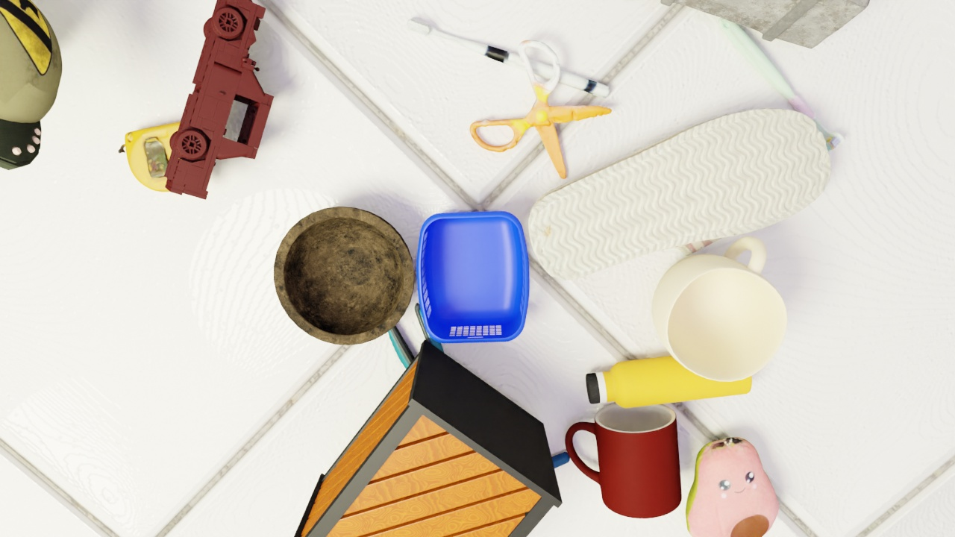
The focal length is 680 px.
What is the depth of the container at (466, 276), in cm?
61.0
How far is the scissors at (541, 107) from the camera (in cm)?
59.8
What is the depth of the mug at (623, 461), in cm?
63.9
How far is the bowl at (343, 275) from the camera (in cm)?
61.4
